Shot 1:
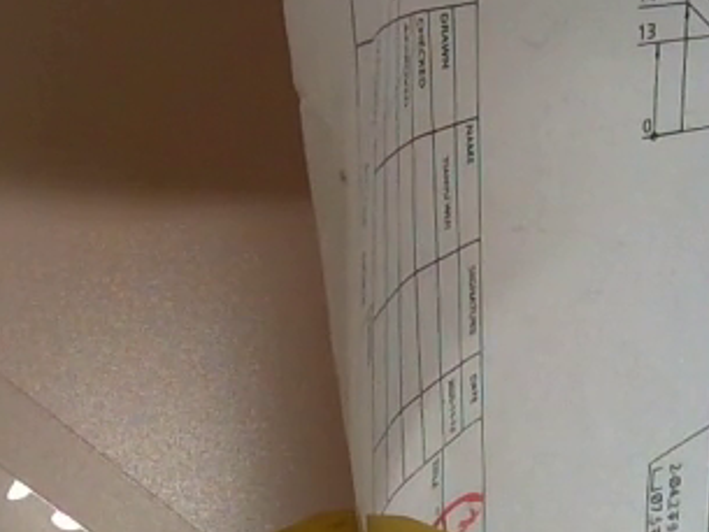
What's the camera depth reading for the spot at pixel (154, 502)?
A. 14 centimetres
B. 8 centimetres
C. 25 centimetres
A

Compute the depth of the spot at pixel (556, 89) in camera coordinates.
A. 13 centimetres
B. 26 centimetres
A

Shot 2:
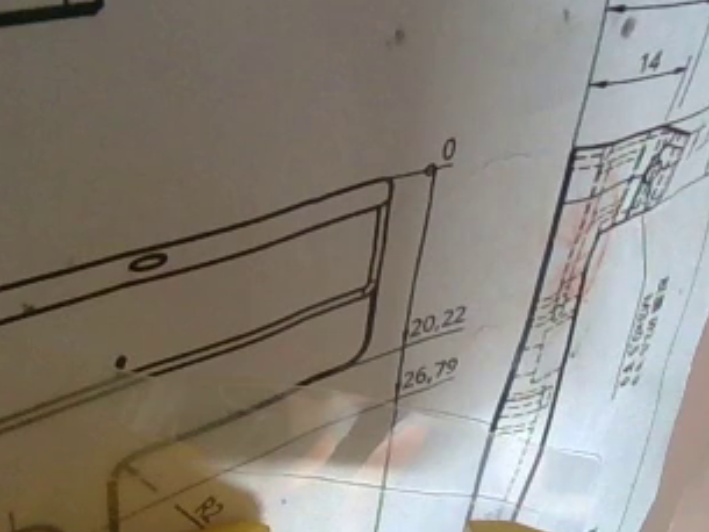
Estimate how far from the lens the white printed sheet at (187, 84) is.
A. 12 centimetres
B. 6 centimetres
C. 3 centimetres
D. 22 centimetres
B

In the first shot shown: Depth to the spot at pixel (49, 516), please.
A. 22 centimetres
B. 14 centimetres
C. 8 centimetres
B

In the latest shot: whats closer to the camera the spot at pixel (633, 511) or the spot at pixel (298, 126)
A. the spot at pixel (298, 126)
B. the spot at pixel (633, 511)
A

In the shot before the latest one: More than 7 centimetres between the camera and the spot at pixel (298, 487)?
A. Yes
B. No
A

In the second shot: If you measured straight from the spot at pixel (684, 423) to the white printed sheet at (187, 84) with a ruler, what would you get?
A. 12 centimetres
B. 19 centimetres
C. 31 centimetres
A

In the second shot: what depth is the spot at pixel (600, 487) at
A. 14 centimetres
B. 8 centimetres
A

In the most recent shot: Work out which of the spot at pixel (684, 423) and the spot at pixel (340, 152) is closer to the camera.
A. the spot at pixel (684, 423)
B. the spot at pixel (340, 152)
B

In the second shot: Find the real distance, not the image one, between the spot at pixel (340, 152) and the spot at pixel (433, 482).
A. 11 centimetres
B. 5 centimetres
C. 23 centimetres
B

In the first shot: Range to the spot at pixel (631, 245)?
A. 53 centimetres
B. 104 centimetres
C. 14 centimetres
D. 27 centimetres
C

